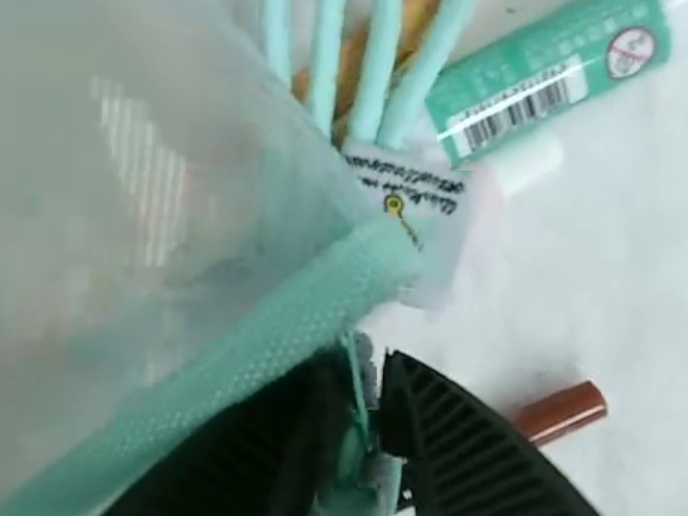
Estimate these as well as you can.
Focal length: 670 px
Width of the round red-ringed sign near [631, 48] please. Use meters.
0.013 m
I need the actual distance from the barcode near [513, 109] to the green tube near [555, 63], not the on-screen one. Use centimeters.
1.4 cm
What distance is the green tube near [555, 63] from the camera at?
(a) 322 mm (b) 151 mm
(b)
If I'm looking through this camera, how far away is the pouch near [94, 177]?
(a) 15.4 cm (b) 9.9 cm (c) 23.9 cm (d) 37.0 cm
(a)
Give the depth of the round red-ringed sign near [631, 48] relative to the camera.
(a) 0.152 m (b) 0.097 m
(a)
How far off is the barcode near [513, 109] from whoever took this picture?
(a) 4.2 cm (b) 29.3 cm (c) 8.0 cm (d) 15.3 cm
(d)
